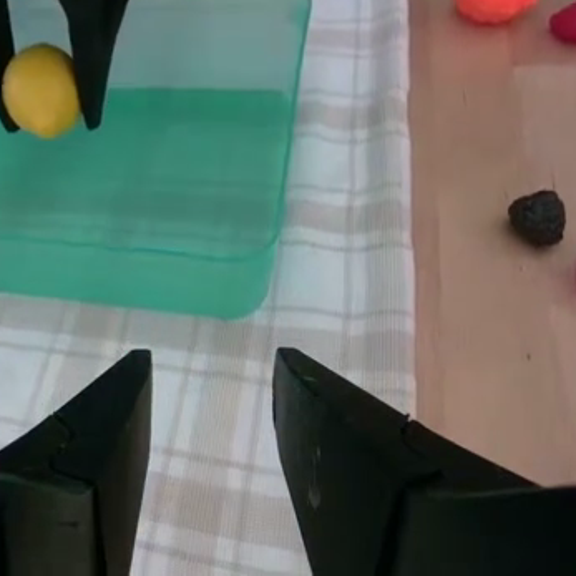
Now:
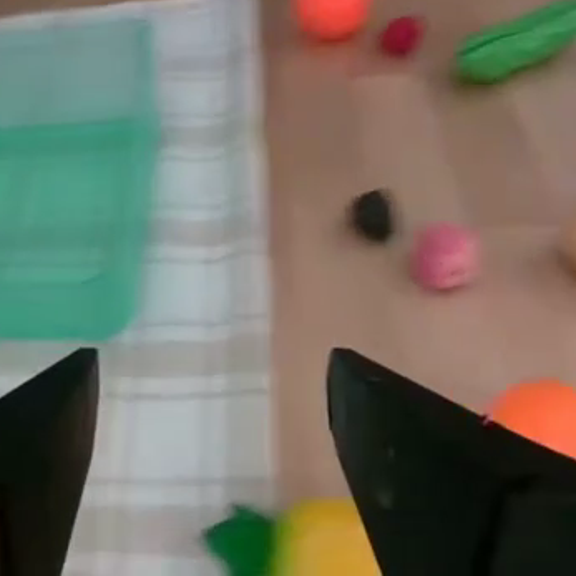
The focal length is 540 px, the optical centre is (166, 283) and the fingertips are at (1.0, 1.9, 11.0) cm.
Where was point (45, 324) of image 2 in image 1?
[171, 296]
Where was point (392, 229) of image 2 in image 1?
[560, 236]
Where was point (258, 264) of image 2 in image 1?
[403, 258]
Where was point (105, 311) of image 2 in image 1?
[235, 290]
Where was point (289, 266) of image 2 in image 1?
[436, 263]
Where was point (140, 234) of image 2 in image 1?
[276, 215]
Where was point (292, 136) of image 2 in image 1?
[443, 125]
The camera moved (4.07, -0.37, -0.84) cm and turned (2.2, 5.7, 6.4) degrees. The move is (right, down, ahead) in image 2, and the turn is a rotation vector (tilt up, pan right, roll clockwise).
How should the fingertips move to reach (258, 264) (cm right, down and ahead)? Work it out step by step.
Same point in image 1: (403, 258)
Lens distortion: small
Without the rotation = (403, 258) rotated by (-2.2, -5.7, -6.4) degrees = (338, 257)
Parallax in x = 338 - 258 = 80 px
Pixels from centre = 338 - 166 = 172 px
Depth = (focal length × move right - pixels from centre × move ahead) / parallax = (540 × 4.07 - 172 × (-0.84)) / 80 = (2197.8 - (-144.48)) / 80 = 2342.28 / 80 = 29.3 cm
Right of the camera = (x - centre x) × depth / focal length = (258 - 166) × 29.3 / 540 = 5.0 cm
Down from the camera = (y - centre y) × depth / focal length = (264 - 283) × 29.3 / 540 = -1.0 cm
From the fingertips = (right, down, depth) - fingertips = (5.0, -1.0, 29.3) - (1.0, 1.9, 11.0) = (4.0, -2.9, 18.3) cm
Between the fingers? no
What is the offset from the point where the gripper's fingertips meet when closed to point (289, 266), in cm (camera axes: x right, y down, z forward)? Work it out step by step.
Same point in image 1: (436, 263)
Lens distortion: small
Without the rotation = (436, 263) rotated by (-2.2, -5.7, -6.4) degrees = (369, 258)
Parallax in x = 369 - 289 = 80 px
Pixels from centre = 369 - 166 = 203 px
Depth = (focal length × move right - pixels from centre × move ahead) / parallax = (540 × 4.07 - 203 × (-0.84)) / 80 = (2197.8 - (-170.52)) / 80 = 2368.32 / 80 = 29.6 cm
Right of the camera = (x - centre x) × depth / focal length = (289 - 166) × 29.6 / 540 = 6.7 cm
Down from the camera = (y - centre y) × depth / focal length = (266 - 283) × 29.6 / 540 = -0.9 cm
From the fingertips = (right, down, depth) - fingertips = (6.7, -0.9, 29.6) - (1.0, 1.9, 11.0) = (5.7, -2.8, 18.6) cm
Between the fingers? no
